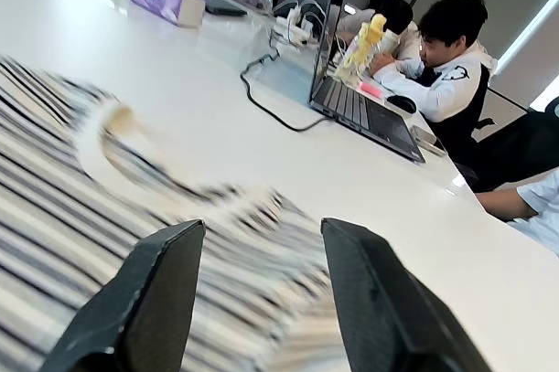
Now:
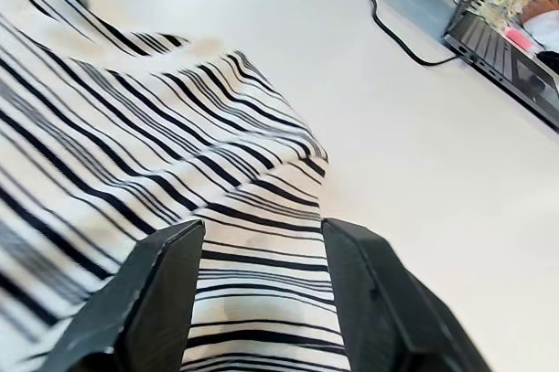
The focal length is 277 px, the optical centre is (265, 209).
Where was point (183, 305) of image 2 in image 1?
on the gripper
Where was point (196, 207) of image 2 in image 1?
hidden
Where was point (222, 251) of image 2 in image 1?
out of view
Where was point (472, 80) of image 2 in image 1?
[339, 135]
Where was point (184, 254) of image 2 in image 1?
on the gripper
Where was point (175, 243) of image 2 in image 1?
on the gripper
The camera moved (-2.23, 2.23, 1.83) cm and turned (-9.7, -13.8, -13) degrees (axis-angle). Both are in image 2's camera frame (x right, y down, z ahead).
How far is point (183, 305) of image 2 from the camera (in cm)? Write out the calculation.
In image 1: it moves with the camera, so can't triangulate
Depth ≈ 8.0 cm
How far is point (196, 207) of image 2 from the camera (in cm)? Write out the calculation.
In image 1: hidden, so can't triangulate
Depth ≈ 12.9 cm
